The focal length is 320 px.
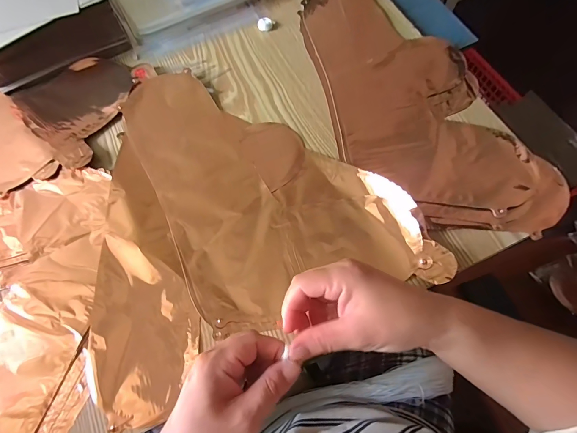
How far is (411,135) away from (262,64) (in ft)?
0.782

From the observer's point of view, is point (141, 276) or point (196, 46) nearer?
point (141, 276)

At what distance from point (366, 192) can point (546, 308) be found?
21.79 inches

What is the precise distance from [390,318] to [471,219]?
228 mm

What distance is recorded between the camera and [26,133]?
415mm

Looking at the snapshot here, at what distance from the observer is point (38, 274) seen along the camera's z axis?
0.342 meters

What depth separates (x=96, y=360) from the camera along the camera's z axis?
311mm

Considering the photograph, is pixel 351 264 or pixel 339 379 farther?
pixel 339 379

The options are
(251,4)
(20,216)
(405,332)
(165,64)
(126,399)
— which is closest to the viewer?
(405,332)

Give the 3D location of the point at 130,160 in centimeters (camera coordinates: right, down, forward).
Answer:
(-21.0, -7.4, 41.0)

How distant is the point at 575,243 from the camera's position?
638 millimetres

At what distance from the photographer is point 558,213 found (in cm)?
40.6

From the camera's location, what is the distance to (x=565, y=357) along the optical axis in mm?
268

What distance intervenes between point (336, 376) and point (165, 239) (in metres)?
0.360

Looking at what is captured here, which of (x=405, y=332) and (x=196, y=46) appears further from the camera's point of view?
(x=196, y=46)

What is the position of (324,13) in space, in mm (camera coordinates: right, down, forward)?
(53, -317, 530)

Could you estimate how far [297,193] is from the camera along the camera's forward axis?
400 millimetres

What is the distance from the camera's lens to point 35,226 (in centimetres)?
37.0

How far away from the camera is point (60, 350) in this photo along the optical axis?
311 millimetres

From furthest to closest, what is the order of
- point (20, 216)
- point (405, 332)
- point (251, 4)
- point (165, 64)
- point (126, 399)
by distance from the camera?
point (251, 4)
point (165, 64)
point (20, 216)
point (126, 399)
point (405, 332)

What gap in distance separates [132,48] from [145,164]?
22.0 cm

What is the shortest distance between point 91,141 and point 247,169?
222 mm

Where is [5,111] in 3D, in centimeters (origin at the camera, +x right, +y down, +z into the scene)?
(-40.6, -15.0, 43.1)
